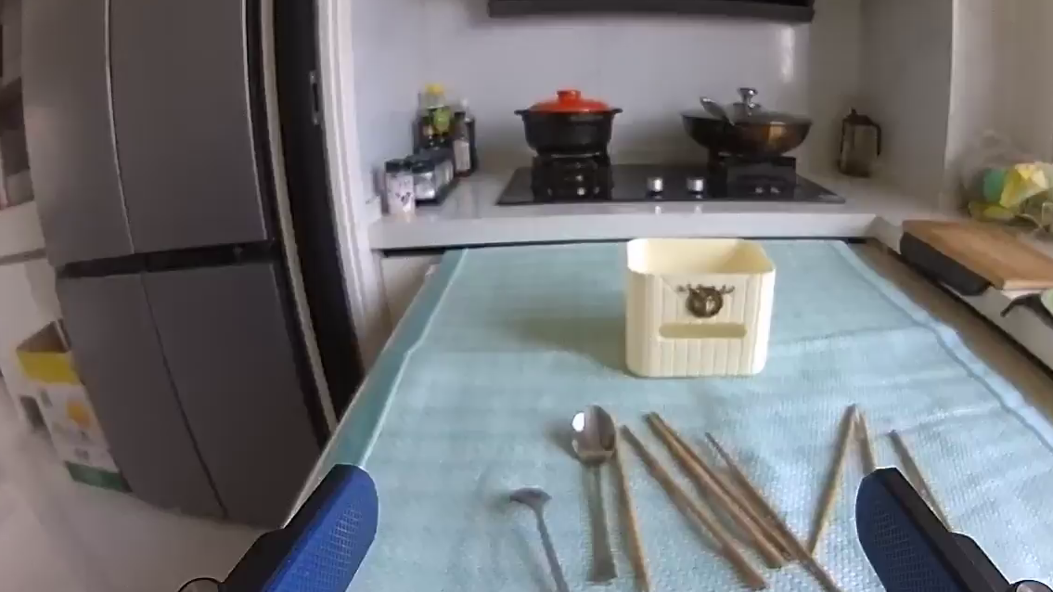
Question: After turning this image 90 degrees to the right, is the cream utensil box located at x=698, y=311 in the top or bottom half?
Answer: Bottom.

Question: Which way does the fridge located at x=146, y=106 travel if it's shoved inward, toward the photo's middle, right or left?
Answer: Right.

